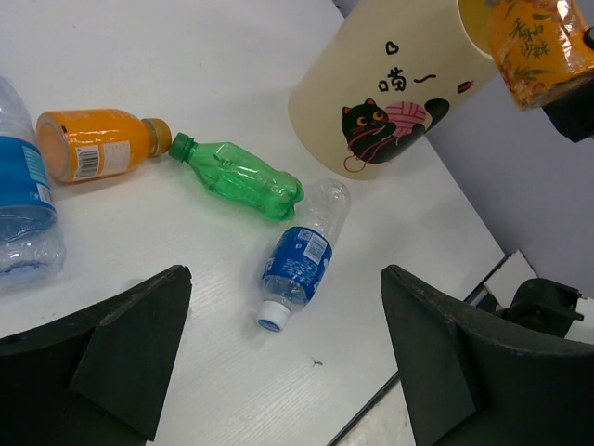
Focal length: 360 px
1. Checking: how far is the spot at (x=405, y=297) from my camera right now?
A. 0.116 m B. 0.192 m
A. 0.116 m
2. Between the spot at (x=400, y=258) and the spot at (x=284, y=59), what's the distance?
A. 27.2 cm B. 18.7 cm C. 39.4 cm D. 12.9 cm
C. 39.4 cm
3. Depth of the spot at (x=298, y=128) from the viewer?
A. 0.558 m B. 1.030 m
A. 0.558 m
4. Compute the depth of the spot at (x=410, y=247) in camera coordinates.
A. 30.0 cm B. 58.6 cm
B. 58.6 cm
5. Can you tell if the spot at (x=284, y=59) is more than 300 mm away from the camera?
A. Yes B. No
A. Yes
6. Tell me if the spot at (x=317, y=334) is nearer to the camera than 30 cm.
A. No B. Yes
A. No
